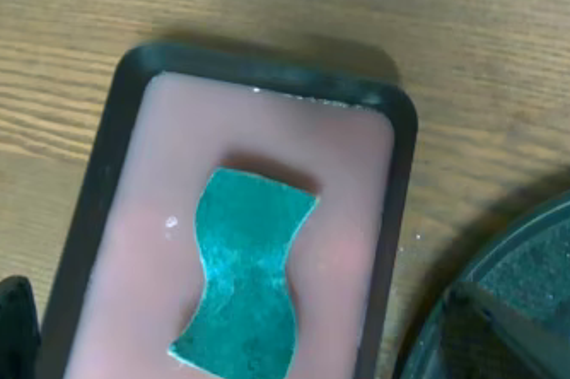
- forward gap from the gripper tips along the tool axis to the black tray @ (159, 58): 0.288 m
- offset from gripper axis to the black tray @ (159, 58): Left 0.054 m, down 0.063 m
